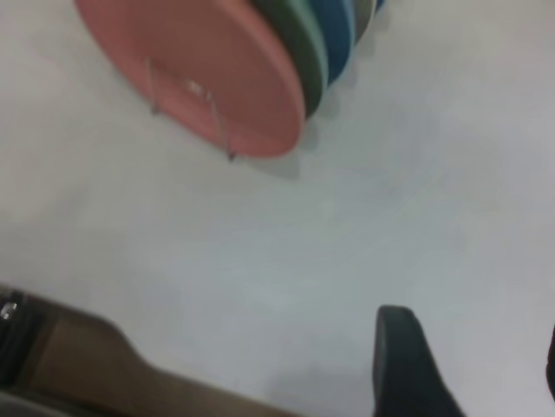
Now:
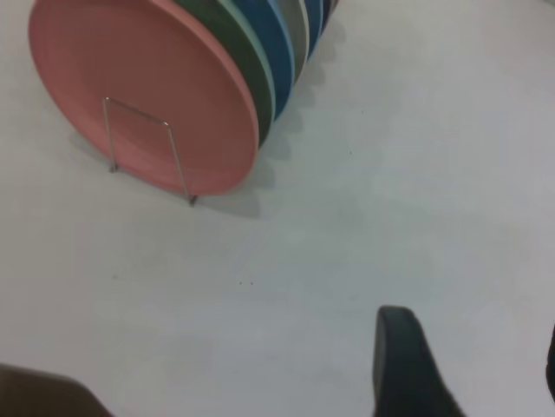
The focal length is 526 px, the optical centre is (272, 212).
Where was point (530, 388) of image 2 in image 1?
[537, 390]
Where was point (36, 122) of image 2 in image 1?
[80, 49]
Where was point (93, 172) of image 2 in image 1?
[134, 113]
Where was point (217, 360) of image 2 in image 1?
[239, 324]
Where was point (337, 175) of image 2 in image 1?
[386, 142]
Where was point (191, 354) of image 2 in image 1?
[216, 315]
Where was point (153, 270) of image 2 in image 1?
[187, 227]
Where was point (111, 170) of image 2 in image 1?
[152, 111]
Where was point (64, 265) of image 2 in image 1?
[103, 212]
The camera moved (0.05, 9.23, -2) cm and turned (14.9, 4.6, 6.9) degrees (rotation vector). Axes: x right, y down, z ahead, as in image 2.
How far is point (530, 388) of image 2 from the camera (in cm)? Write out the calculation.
In image 1: (537, 390)
Lens distortion: small
With the camera's turn undone = (537, 390) rotated by (-14.9, -4.6, -6.9) degrees = (544, 514)
Disparity in y = 514 - 388 = 126 px
Pixels from centre = 514 - 212 = 302 px
Depth = (focal length · move down - pixels from centre · move ahead) / disparity = (526 · 9.23 - 302 · (-2)) / 126 = (4854.98 - (-604)) / 126 = 5458.98 / 126 = 43.3 cm
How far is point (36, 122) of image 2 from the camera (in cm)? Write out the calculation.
In image 1: (80, 49)
Lens distortion: small
With the camera's turn undone = (80, 49) rotated by (-14.9, -4.6, -6.9) degrees = (29, 214)
Disparity in y = 214 - 122 = 92 px
Pixels from centre = 214 - 212 = 2 px
Depth = (focal length · move down - pixels from centre · move ahead) / disparity = (526 · 9.23 - 2 · (-2)) / 92 = (4854.98 - (-4)) / 92 = 4858.98 / 92 = 52.8 cm
